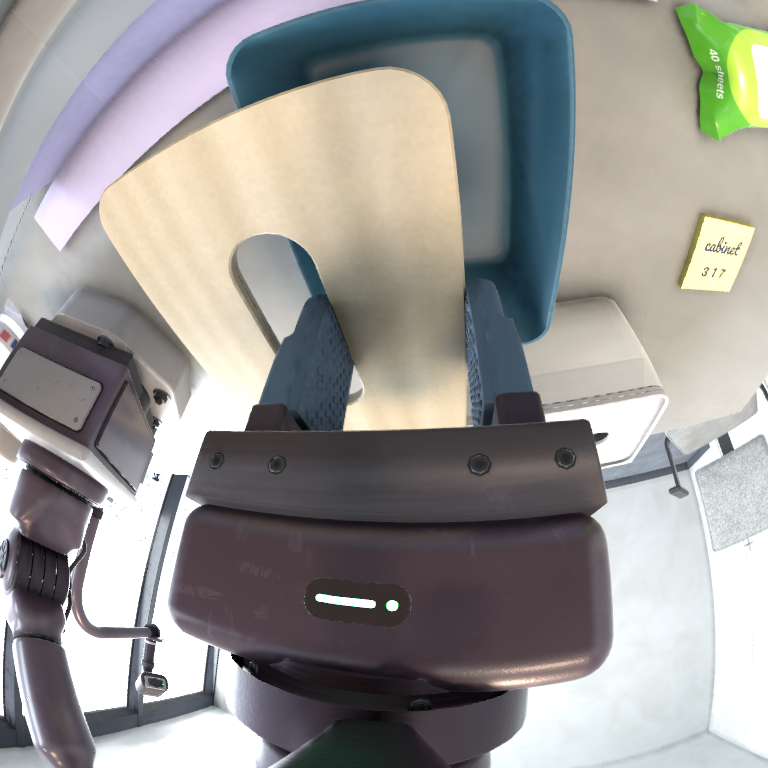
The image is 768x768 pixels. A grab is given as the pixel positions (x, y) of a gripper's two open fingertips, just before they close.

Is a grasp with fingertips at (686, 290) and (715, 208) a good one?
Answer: Yes

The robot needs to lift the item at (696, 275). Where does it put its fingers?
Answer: [[704, 291], [725, 210]]

